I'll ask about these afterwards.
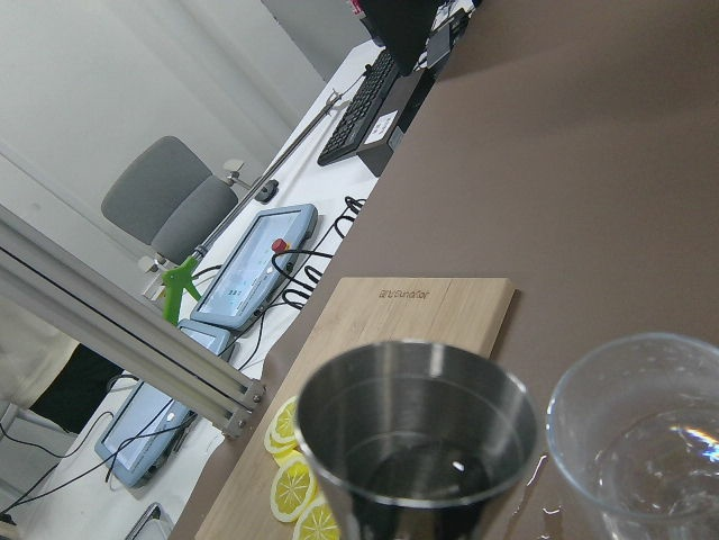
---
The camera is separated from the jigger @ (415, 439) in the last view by 243 millimetres.
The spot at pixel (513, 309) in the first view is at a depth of 477 millimetres.
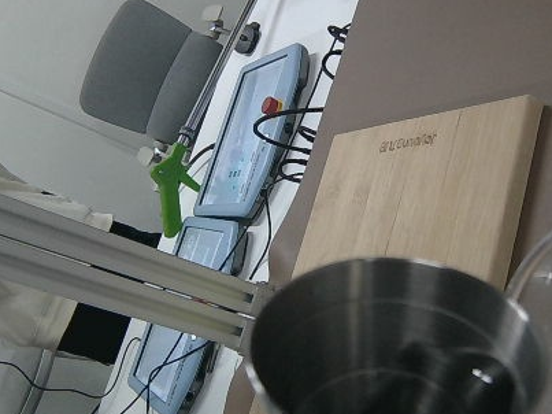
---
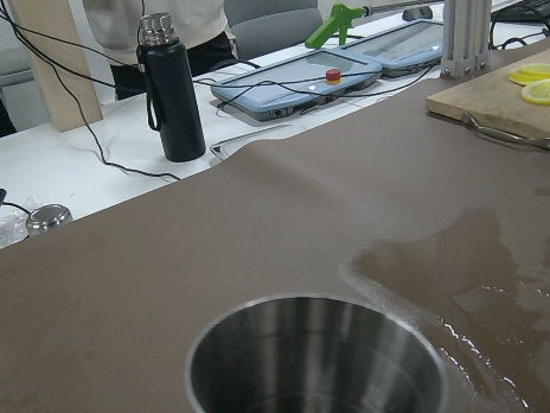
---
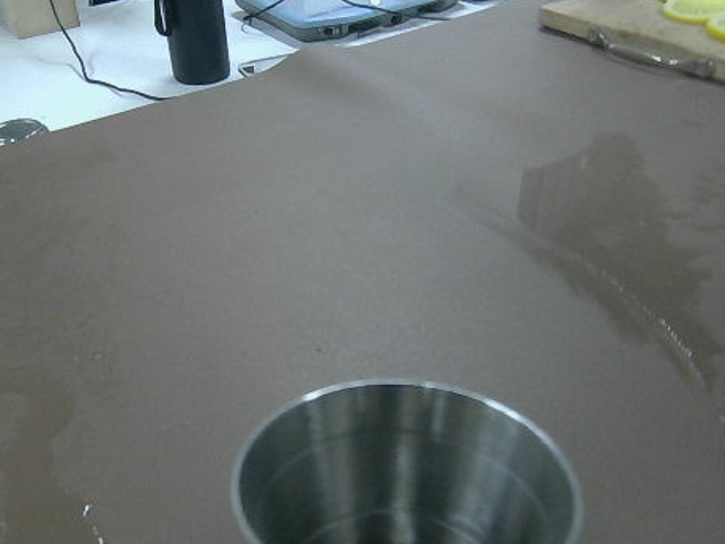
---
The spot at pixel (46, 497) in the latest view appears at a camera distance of 267 millimetres.
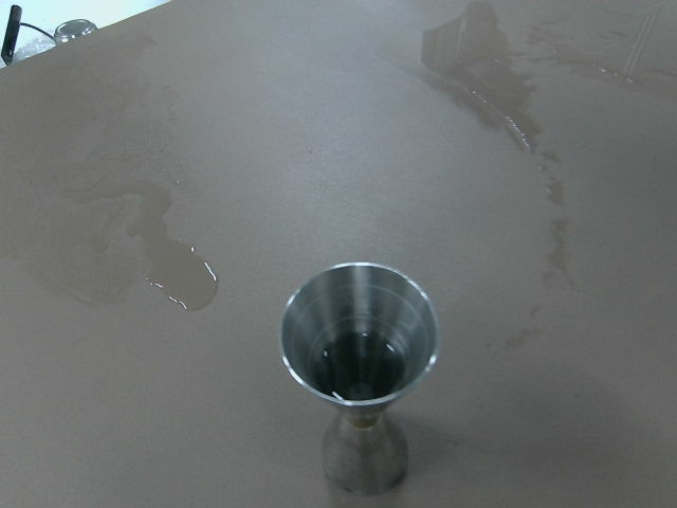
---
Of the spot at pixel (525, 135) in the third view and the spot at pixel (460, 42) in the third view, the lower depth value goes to the spot at pixel (525, 135) in the third view.
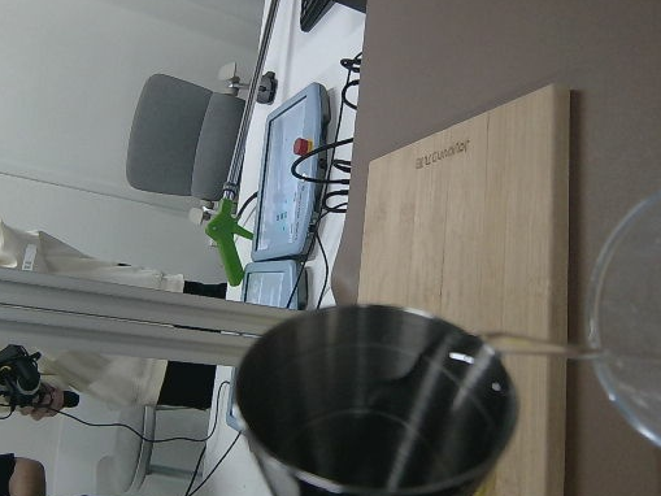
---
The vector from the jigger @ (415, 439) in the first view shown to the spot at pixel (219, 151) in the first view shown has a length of 2694 millimetres.
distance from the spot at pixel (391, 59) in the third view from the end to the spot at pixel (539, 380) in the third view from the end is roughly 400 millimetres
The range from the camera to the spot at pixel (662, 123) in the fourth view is 526 millimetres.
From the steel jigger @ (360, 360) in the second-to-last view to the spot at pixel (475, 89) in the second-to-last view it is 324 millimetres.
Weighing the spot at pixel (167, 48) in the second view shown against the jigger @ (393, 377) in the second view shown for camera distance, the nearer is the jigger @ (393, 377) in the second view shown.
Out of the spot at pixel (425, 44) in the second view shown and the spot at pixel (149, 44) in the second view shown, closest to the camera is the spot at pixel (425, 44) in the second view shown.
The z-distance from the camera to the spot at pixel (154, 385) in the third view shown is 352 millimetres.
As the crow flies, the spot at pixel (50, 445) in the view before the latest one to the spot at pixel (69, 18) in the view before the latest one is 758 millimetres.
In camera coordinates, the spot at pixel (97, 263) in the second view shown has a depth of 555 millimetres.
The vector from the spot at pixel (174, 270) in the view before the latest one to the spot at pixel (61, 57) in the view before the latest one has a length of 321 millimetres.
